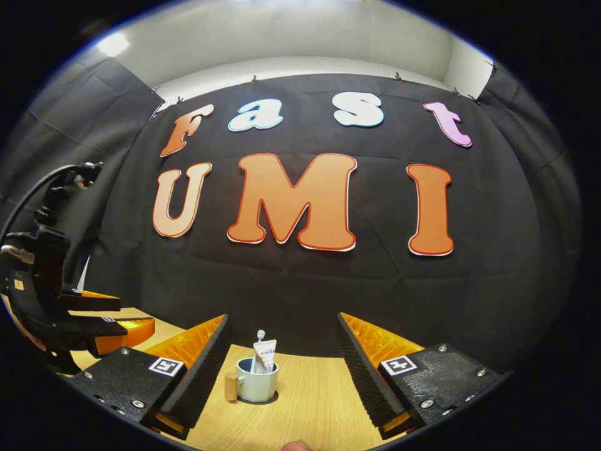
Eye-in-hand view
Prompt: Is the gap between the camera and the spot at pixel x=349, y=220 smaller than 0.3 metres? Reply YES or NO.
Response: NO.

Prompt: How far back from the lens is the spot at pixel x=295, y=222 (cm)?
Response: 51.5

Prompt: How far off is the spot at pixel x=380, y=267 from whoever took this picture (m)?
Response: 0.465

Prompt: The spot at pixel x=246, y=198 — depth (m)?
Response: 0.552

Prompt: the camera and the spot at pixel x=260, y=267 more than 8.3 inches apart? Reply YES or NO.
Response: YES.

